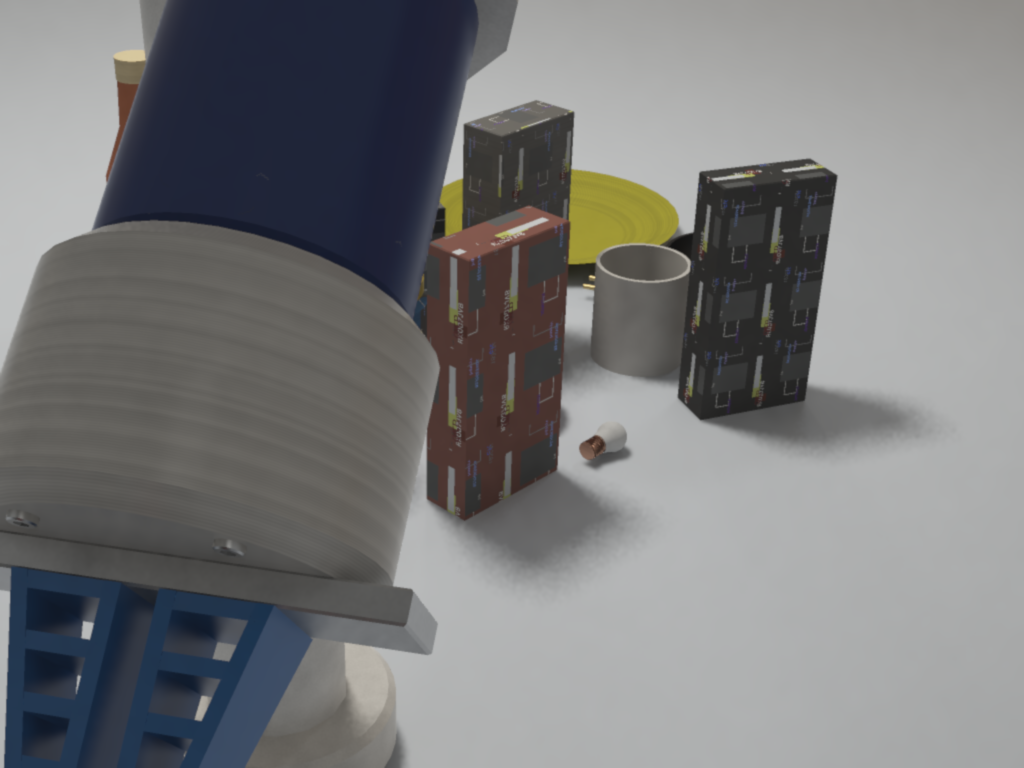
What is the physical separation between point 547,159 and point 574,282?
0.704 ft

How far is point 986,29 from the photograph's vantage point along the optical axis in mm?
2120

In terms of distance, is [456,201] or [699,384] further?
[456,201]

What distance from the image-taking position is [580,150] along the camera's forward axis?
1.610 meters

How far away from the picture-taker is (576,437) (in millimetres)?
1065

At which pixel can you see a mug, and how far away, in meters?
(639, 309), 1.122 meters

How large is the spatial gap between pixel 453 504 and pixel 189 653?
733 millimetres

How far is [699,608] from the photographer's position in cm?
89.0

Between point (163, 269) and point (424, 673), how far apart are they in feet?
2.082

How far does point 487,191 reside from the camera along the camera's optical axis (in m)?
1.086

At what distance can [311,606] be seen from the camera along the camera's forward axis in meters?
0.224

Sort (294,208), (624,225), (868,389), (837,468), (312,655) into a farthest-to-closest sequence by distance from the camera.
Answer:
(624,225), (868,389), (837,468), (312,655), (294,208)

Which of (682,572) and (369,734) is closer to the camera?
(369,734)

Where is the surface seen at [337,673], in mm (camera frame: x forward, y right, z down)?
(740, -89, 147)

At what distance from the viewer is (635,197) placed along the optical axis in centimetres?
144.3

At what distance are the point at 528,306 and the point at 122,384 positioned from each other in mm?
723

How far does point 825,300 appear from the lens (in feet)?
4.216

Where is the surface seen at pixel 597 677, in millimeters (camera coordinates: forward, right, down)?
(830, 49, 168)
